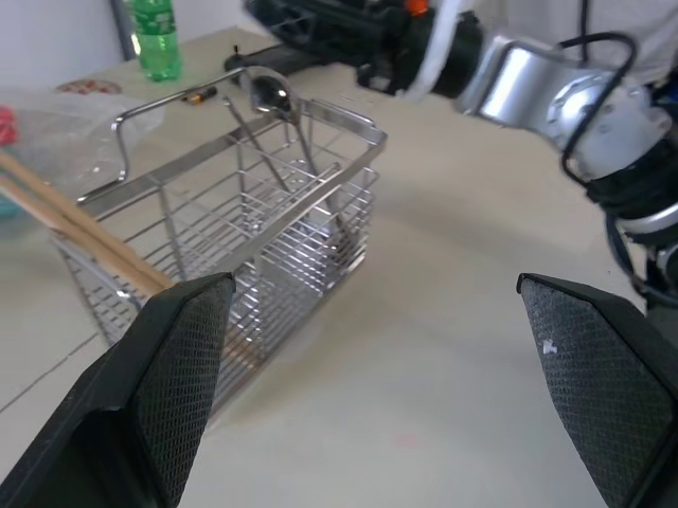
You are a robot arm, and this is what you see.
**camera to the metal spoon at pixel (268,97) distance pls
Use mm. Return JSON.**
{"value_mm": 298}

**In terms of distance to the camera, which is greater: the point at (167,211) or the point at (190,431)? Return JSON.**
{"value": "point at (167,211)"}

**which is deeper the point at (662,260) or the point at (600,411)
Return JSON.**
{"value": "point at (662,260)"}

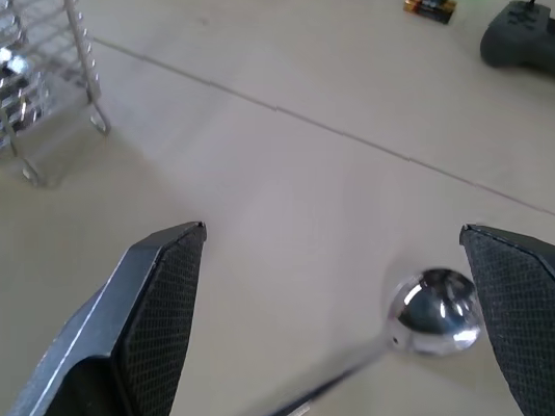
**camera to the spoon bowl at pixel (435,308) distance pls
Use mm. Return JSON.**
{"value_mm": 225}

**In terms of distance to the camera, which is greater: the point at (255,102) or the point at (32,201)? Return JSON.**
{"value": "point at (255,102)"}

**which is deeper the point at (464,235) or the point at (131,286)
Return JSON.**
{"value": "point at (464,235)"}

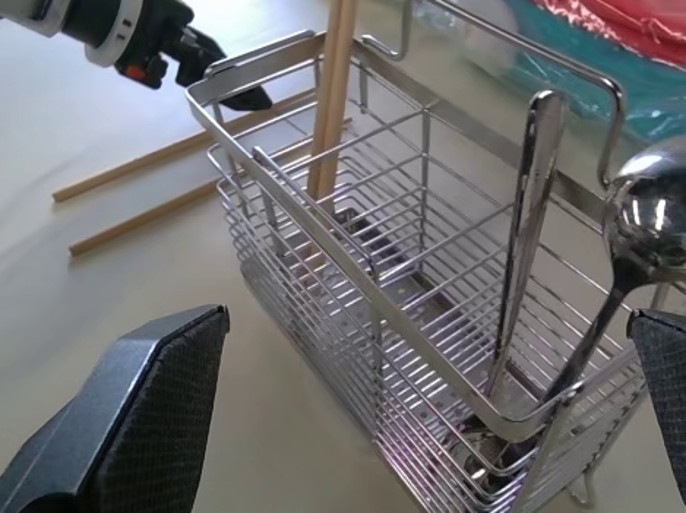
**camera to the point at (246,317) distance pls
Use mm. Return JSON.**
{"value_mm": 351}

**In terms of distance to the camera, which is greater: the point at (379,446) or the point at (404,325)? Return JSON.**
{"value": "point at (379,446)"}

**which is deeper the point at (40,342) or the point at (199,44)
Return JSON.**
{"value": "point at (199,44)"}

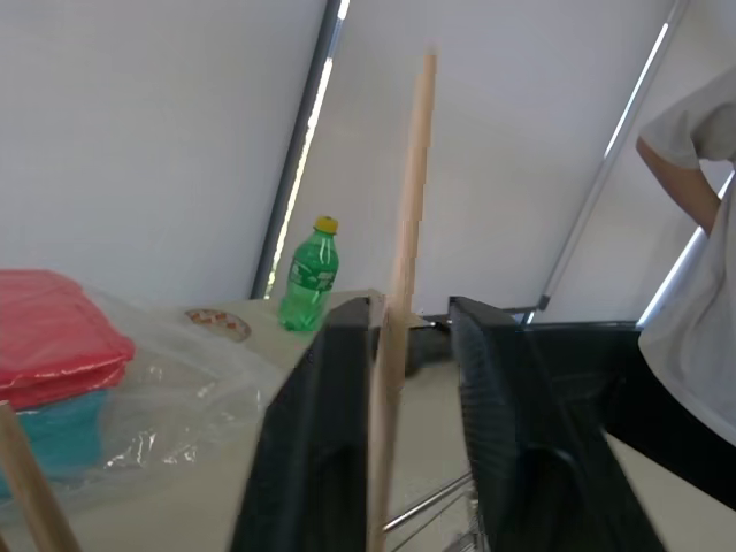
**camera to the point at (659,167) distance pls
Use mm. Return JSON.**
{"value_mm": 848}

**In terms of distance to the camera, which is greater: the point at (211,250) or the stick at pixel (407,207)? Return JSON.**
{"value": "point at (211,250)"}

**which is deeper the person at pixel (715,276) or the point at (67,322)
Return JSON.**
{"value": "person at pixel (715,276)"}

